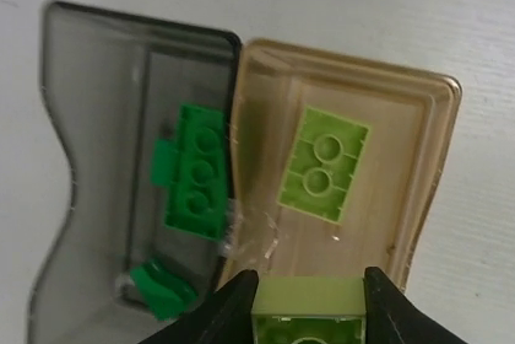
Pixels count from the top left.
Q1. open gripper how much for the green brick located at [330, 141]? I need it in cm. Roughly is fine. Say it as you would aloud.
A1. three centimetres

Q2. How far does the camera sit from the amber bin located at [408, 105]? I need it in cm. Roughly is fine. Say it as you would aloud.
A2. twenty-three centimetres

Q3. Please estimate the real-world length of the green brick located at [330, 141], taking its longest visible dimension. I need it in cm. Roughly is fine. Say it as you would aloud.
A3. five centimetres

